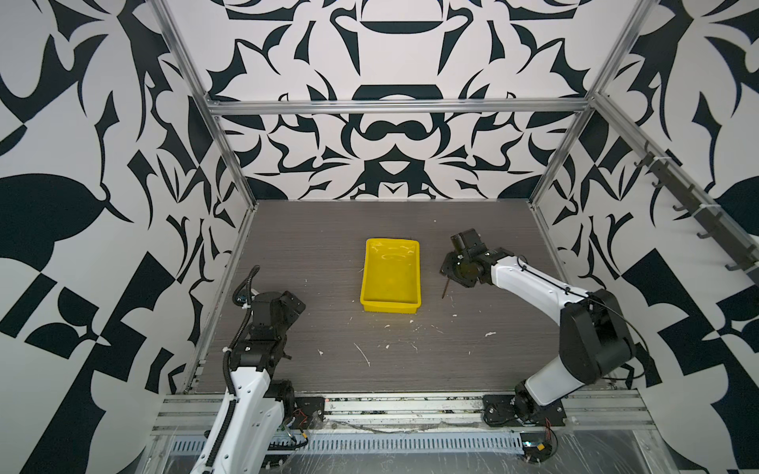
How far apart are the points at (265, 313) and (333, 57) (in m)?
0.719
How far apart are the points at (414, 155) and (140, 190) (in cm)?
83.3
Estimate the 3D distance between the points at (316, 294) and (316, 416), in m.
0.349
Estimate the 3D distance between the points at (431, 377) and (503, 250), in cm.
40.6
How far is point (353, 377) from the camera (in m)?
0.809
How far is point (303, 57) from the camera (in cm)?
85.2
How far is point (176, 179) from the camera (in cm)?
84.0
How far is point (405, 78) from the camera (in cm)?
90.1
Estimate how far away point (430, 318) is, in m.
0.926
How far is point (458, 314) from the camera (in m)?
0.926
